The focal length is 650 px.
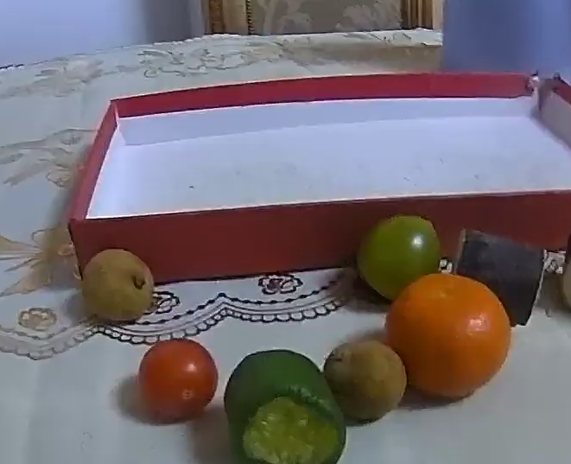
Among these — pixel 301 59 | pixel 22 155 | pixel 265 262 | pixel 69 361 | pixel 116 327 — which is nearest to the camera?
pixel 69 361

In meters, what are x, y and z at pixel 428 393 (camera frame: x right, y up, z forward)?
(0.049, -0.053, 0.210)

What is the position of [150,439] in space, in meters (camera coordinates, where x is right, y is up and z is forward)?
(-0.043, -0.067, 0.198)

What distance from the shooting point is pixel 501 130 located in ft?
1.433

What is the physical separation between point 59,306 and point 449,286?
16.3 centimetres

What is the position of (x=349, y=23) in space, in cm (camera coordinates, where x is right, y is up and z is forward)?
(11.5, 35.9, 107.1)

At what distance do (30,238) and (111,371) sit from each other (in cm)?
12.7

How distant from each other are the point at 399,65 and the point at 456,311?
0.459m

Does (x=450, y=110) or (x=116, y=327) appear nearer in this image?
(x=116, y=327)

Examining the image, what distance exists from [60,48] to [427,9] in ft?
2.087

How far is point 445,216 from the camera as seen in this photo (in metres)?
0.278

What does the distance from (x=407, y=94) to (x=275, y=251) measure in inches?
8.71

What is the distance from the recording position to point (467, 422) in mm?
202

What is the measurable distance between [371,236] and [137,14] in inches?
35.09

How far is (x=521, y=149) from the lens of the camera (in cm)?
41.0

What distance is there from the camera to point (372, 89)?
446 mm

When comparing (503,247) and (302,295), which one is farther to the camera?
(302,295)

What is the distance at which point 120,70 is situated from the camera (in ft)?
2.092

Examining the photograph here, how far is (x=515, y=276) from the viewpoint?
23.1cm

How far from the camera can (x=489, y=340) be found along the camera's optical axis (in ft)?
0.668

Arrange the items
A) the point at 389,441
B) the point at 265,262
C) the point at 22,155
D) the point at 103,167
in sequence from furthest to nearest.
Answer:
the point at 22,155 > the point at 103,167 > the point at 265,262 > the point at 389,441

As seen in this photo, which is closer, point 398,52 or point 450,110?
point 450,110

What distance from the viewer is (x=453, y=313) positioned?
206 millimetres
